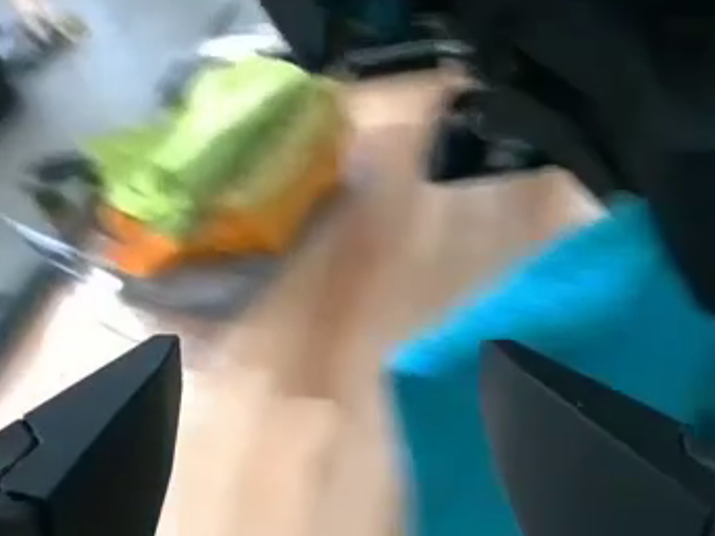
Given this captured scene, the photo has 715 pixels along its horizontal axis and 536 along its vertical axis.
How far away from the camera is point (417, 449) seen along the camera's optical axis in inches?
6.71

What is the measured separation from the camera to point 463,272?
17.31 inches

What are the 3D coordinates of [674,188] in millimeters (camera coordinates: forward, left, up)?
(143, -63, 16)

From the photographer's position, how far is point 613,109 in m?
0.151

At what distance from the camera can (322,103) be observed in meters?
0.480

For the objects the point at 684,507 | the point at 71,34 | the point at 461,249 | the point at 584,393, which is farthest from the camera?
the point at 71,34

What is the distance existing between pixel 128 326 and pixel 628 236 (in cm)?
41.2

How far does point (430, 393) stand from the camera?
15.6 centimetres

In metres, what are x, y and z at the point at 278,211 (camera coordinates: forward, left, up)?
(0.472, 0.057, 0.040)

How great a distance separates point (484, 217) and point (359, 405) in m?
0.168

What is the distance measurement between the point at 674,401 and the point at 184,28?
13.318 feet

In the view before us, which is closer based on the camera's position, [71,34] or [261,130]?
[261,130]

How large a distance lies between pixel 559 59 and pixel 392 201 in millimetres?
363

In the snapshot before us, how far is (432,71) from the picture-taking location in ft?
2.139

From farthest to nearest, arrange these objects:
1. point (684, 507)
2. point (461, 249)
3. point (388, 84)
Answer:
1. point (388, 84)
2. point (461, 249)
3. point (684, 507)

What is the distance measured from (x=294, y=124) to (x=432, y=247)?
12.8 centimetres

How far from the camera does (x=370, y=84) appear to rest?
67.1 cm

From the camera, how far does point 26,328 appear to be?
0.522m

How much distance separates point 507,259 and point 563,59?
291 mm

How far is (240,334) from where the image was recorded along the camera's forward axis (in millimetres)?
453

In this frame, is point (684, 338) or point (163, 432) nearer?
point (163, 432)

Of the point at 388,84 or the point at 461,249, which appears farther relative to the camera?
the point at 388,84

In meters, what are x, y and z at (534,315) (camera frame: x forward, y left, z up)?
(0.147, -0.037, -0.010)
